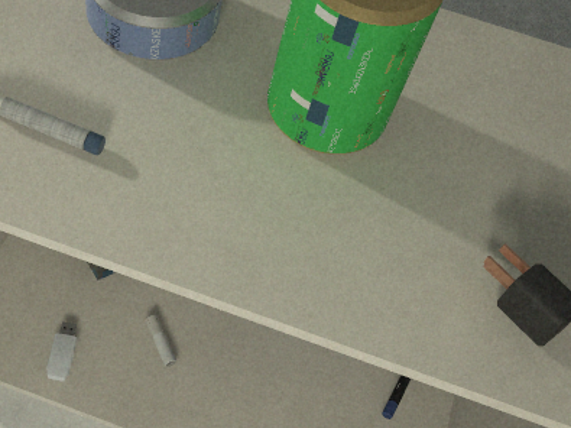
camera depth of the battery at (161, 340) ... 688 mm
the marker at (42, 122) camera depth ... 479 mm
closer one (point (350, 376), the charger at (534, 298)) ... the charger at (534, 298)
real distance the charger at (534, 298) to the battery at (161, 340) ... 331 mm
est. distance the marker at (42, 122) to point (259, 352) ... 308 mm
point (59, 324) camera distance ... 689 mm
